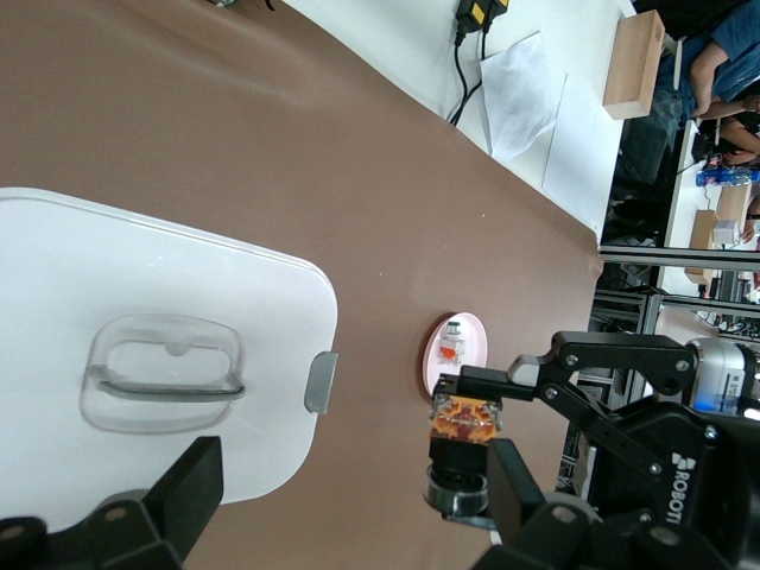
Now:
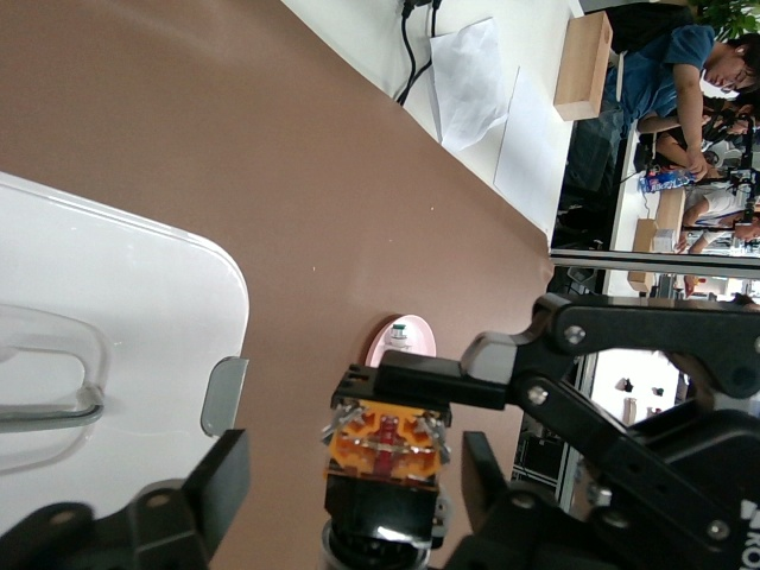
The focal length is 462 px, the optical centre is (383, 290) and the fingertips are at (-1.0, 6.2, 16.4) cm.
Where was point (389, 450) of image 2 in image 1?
[466, 423]
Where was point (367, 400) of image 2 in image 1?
[454, 395]
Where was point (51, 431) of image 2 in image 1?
[210, 404]
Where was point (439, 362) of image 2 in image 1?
[494, 373]
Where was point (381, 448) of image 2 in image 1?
[462, 422]
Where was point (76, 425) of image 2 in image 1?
[224, 400]
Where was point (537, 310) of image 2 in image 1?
[553, 341]
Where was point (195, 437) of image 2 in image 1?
[301, 412]
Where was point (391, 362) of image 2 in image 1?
[466, 374]
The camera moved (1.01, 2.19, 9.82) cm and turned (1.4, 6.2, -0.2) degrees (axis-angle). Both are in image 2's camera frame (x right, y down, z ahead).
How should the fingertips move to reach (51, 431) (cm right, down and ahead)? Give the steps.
Match in image 1: (210, 404)
Lens distortion: small
With the camera's turn undone = (210, 404) rotated by (-1.4, -6.2, 0.2) degrees = (149, 421)
Shift in x = 149 − 51 = 98 px
Pixels from centre = 149 − 383 = -234 px
Depth = (focal length × move right − pixels from centre × move ahead) / shift = (462 × 1.01 − (-234) × 9.82) / 98 = (466.62 − (-2297.88)) / 98 = 2764.5 / 98 = 28.2 cm
Right of the camera ≈ -20.5 cm
Down from the camera ≈ 8.8 cm
Offset = (right, down, depth) − fingertips = (-20.5, 8.8, 28.2) − (-1.0, 6.2, 16.4) = (-19.5, 2.6, 11.8) cm
If I closed now, would that point be between the fingertips? no
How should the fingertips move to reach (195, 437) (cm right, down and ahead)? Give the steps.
Match in image 1: (301, 412)
Lens distortion: small
With the camera's turn undone = (301, 412) rotated by (-1.4, -6.2, 0.2) degrees = (247, 427)
Shift in x = 247 − 195 = 52 px
Pixels from centre = 247 − 383 = -136 px
Depth = (focal length × move right − pixels from centre × move ahead) / shift = (462 × 1.01 − (-136) × 9.82) / 52 = (466.62 − (-1335.52)) / 52 = 1802.14 / 52 = 34.7 cm
Right of the camera ≈ -14.3 cm
Down from the camera ≈ 11.2 cm
Offset = (right, down, depth) − fingertips = (-14.3, 11.2, 34.7) − (-1.0, 6.2, 16.4) = (-13.3, 5.0, 18.3) cm
If I closed now, would that point be between the fingertips? no
